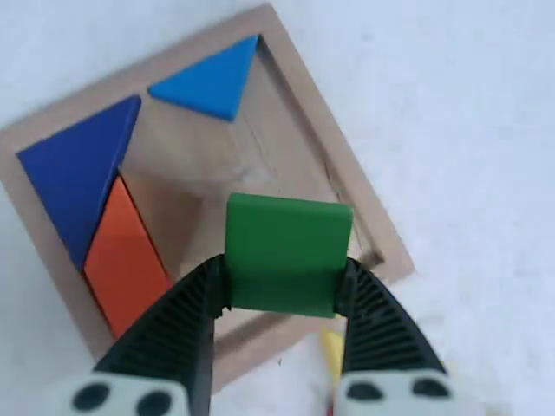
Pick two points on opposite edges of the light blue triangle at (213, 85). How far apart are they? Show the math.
Actual span ≈ 2.6 cm
Endpoints: (201, 60), (232, 121)
Span in pixels = √((232 − 201)² + (121 − 60)²) = 68 px
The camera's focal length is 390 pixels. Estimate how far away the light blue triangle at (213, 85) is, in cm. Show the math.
Distance = focal length × actual span / span in pixels = 390 × 2.6 / 68 = 14.9 cm
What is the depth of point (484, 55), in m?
0.174
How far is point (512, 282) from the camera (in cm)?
17.1
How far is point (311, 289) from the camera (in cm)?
11.9
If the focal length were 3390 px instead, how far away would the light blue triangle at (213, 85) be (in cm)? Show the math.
Distance = focal length × actual span / span in pixels = 3390 × 2.6 / 68 = 129.6 cm
